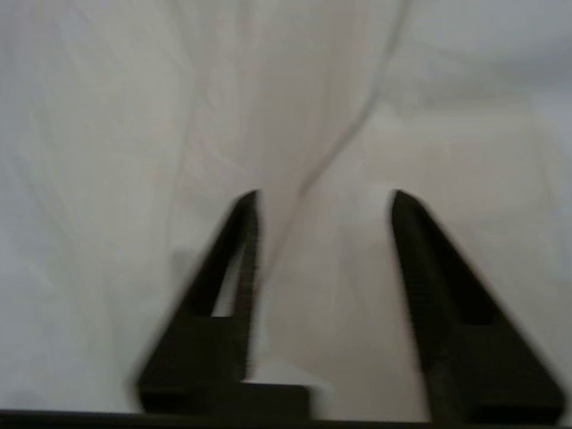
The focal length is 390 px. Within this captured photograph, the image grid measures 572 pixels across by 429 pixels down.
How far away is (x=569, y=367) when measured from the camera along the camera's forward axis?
0.347ft

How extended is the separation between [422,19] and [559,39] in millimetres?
57

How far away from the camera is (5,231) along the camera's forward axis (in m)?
0.19

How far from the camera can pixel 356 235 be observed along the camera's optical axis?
0.15 metres

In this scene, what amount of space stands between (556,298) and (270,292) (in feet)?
0.35

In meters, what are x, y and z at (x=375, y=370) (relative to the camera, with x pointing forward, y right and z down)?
(0.136, 0.032, 0.055)

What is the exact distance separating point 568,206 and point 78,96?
210mm

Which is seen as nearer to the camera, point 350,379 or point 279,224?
point 350,379

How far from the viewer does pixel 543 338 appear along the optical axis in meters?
0.11

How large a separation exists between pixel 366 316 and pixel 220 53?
0.14m

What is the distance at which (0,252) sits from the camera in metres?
0.19

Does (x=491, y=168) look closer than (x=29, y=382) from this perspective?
Yes

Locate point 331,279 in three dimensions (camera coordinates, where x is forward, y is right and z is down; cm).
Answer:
(15.5, 1.8, 2.6)

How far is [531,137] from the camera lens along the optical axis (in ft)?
0.42

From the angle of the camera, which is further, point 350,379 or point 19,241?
point 19,241

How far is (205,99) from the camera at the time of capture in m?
0.18

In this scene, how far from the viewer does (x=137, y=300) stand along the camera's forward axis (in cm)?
19.6

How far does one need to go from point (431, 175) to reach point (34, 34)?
22.1cm

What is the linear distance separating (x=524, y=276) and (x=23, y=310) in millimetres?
217

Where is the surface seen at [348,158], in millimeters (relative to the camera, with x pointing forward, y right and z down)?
(170, 27, -25)

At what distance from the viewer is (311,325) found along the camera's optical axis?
0.507 feet
